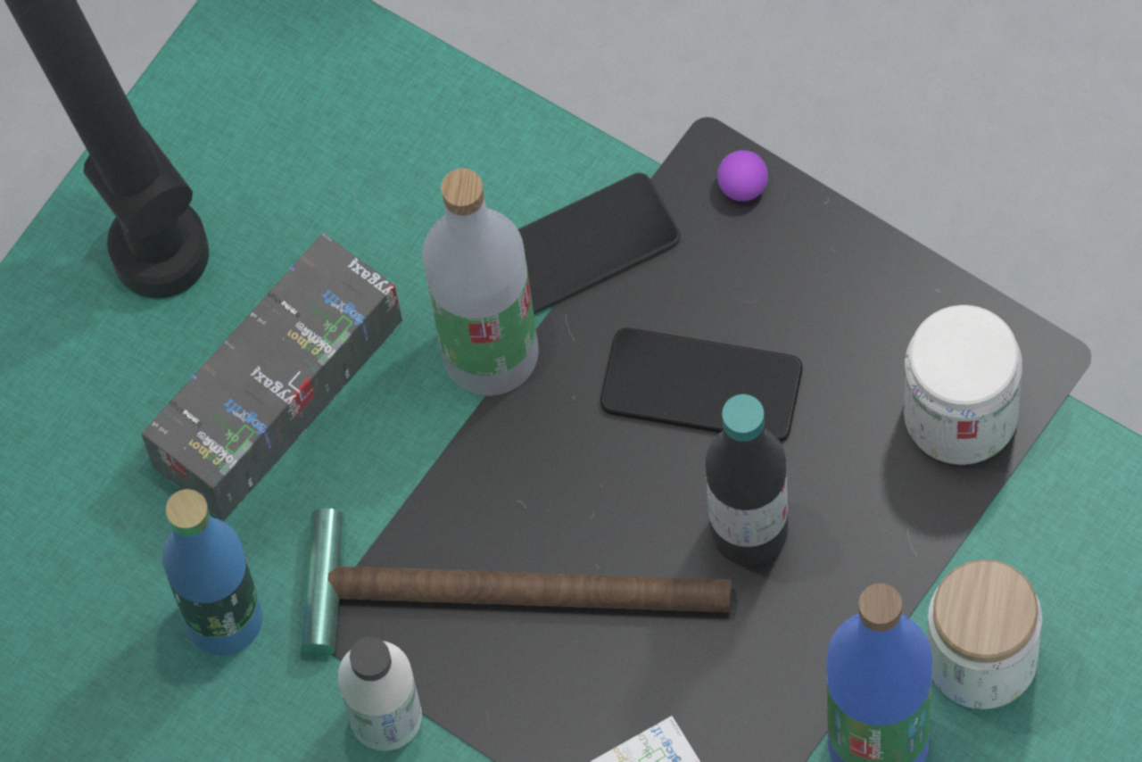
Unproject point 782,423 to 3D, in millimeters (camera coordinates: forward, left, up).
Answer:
(3799, -163, -33)

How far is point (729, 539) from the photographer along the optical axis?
12.216 ft

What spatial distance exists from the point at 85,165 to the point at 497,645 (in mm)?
484

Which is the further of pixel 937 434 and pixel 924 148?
pixel 924 148

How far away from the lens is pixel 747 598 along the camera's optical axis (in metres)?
3.75

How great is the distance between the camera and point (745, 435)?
140.29 inches

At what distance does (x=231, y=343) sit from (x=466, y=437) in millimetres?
197

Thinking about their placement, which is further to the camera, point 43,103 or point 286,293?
point 43,103

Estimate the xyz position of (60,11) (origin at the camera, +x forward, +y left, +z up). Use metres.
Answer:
(3.436, 0.357, 0.259)

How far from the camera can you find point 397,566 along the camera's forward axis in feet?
12.40

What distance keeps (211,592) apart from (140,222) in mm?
306

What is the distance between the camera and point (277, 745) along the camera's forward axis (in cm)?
372.9

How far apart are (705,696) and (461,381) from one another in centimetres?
31.8

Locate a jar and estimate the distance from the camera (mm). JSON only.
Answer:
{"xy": [962, 385], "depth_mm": 3684}

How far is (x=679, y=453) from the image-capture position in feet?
12.48

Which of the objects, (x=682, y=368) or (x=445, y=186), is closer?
(x=445, y=186)

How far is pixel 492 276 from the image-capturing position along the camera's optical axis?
364.8cm

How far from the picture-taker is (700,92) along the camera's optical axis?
15.590ft
